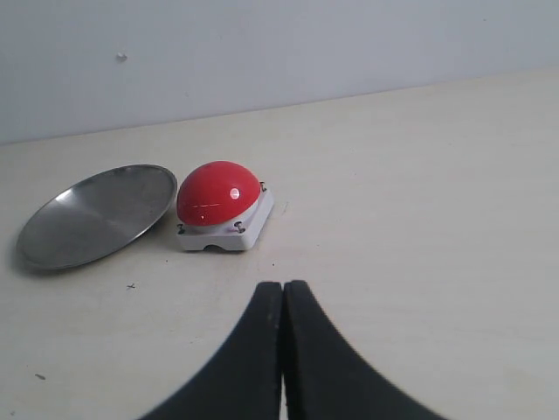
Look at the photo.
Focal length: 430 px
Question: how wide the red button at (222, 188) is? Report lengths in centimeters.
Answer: 8.6

